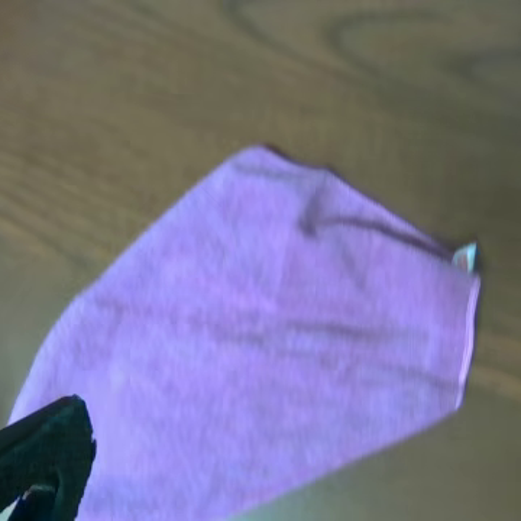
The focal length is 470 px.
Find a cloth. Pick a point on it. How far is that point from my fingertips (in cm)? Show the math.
Where the fingertips would meet: pixel (310, 430), depth ≈ 9.5 cm
Cloth: pixel (259, 349), depth ≈ 33.2 cm
Ahead = object depth - fingertip depth = 33.2 - 9.5 = 23.7 cm
Right of the fingertips ≈ -3.6 cm
Down from the fingertips ≈ 3.0 cm
Distance = √(ahead² + right² + down²) = √(23.7² + (-3.6)² + 3.0²) = 24.2 cm
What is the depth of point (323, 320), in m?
0.334
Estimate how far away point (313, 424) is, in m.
0.318
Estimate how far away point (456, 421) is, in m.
0.326
